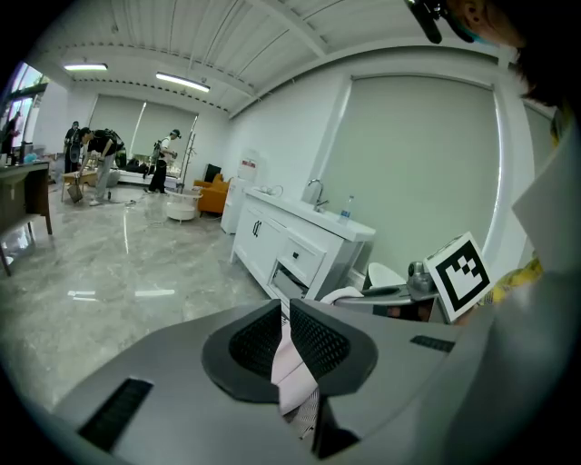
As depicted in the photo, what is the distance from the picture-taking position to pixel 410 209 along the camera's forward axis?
808mm

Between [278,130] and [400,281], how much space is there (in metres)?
2.220

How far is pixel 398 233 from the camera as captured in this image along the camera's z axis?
0.868 metres

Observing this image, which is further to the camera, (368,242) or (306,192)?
(306,192)

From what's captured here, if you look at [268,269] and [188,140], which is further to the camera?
[188,140]

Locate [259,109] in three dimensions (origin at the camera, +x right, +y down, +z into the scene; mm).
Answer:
(-593, -2560, 2221)

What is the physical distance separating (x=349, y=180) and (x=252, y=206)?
89.7cm

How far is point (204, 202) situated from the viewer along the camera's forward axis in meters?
2.152

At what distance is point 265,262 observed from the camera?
958mm

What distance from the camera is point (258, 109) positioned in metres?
2.250

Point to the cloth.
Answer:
(293, 363)

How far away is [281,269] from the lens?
889 millimetres

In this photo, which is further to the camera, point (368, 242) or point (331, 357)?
point (368, 242)

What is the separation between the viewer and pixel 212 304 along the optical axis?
0.827m

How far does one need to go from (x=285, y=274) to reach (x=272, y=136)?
6.416ft

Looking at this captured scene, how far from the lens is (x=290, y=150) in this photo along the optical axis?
149.7 centimetres

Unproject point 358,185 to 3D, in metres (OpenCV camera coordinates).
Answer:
(0.620, -0.425, 1.101)

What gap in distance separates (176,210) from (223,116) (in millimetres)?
3586
